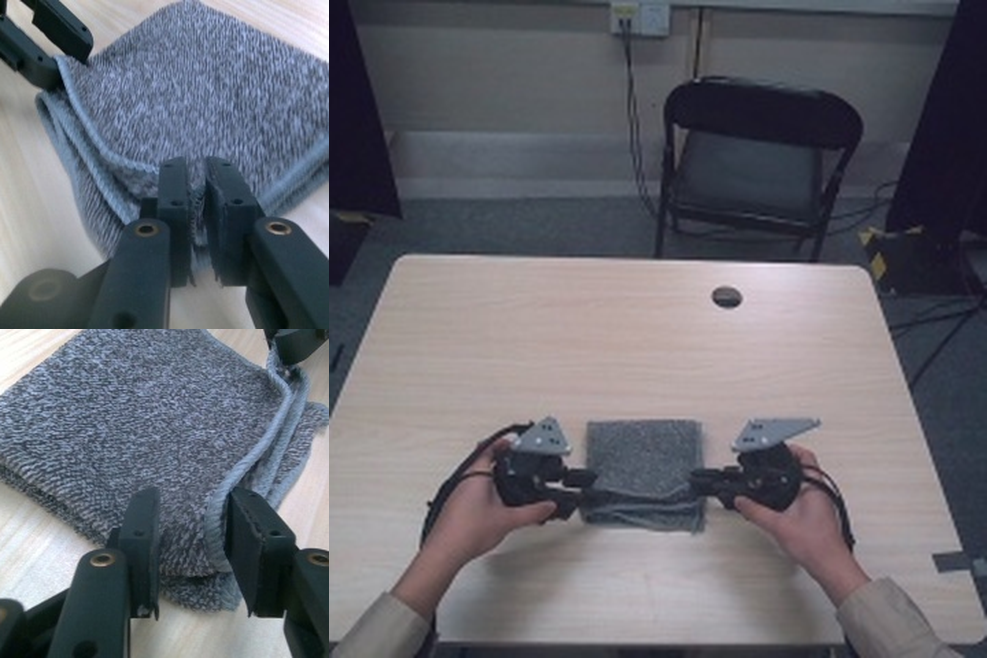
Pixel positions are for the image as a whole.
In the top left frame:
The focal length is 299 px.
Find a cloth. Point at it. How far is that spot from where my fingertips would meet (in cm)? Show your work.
Where the fingertips would meet: pixel (192, 187), depth: about 11.2 cm
Cloth: pixel (222, 88), depth: about 15.5 cm
Forward = object depth - fingertip depth = 15.5 - 11.2 = 4.3 cm
Right of the fingertips: about 1.9 cm
Down from the fingertips: about -4.8 cm
Straight-line distance = sqrt(forward^2 + right^2 + down^2) = sqrt(4.3^2 + 1.9^2 + (-4.8)^2) = 6.7 cm
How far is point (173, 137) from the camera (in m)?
0.144
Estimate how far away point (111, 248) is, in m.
0.120
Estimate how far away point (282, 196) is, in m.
0.126
